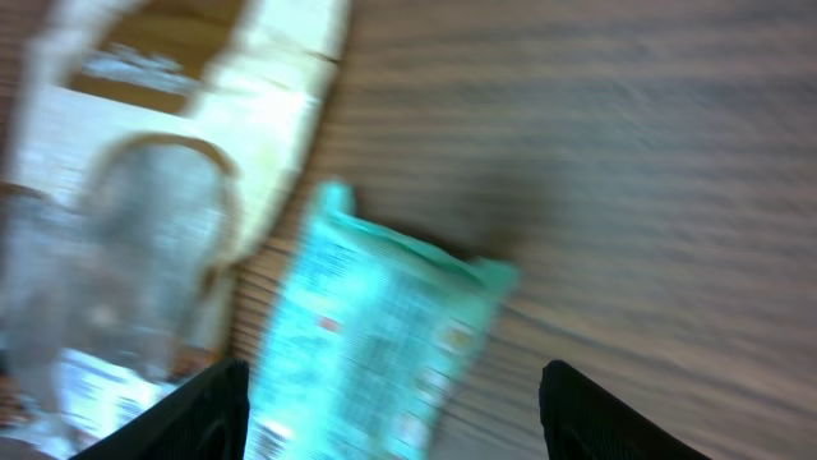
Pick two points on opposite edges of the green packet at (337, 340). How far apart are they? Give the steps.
Actual size ≈ 7.0 cm
Opposite edges: (274, 310), (447, 395)
Apparent size = √((447 − 274)² + (395 − 310)²) = 193 px
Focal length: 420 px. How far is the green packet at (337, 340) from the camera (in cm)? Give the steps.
Distance = focal length × actual size ÷ apparent size = 420 × 7.0 ÷ 193 = 15.2 cm
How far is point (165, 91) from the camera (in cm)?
16.4
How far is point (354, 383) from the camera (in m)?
0.149
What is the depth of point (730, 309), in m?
0.142
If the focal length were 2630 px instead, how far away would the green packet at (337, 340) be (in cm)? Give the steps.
Distance = focal length × actual size ÷ apparent size = 2630 × 7.0 ÷ 193 = 95.4 cm
